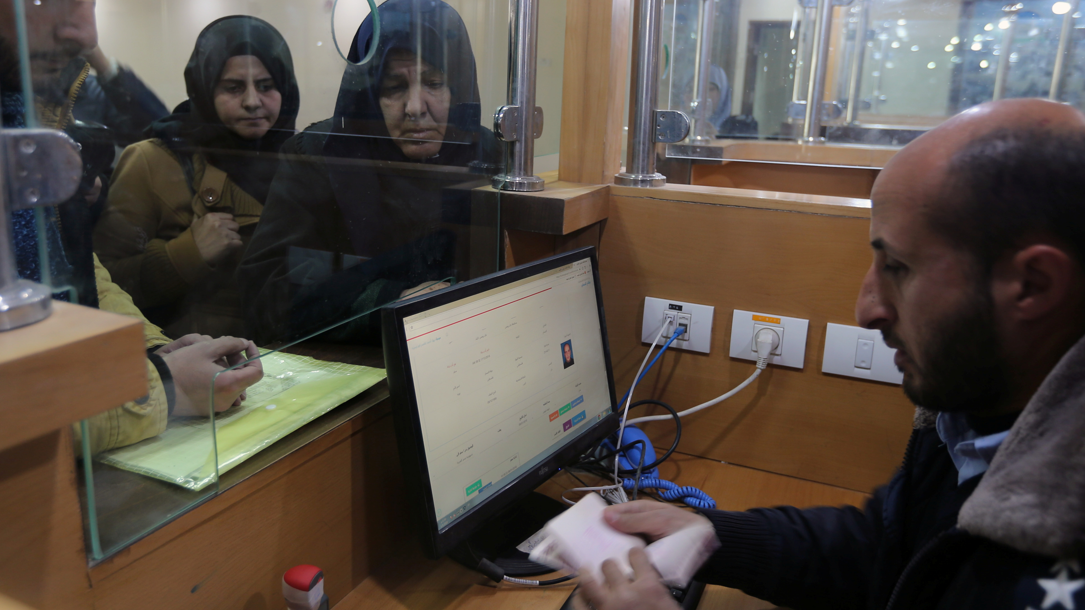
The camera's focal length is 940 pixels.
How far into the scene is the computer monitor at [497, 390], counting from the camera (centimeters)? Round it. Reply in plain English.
The computer monitor at [497, 390] appears at a camera distance of 126 cm.
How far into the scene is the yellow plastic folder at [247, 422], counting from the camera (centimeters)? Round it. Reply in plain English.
The yellow plastic folder at [247, 422] appears at a camera distance of 113 cm.
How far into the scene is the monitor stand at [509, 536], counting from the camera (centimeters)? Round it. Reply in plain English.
The monitor stand at [509, 536] appears at a camera distance of 132 cm.
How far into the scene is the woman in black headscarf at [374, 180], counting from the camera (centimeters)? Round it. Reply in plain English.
The woman in black headscarf at [374, 180] appears at a camera distance of 166 cm.
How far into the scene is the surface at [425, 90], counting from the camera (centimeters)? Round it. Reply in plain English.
The surface at [425, 90] appears at a camera distance of 170 cm.
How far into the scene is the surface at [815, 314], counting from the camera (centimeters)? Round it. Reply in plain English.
The surface at [815, 314] appears at a camera distance of 151 cm.
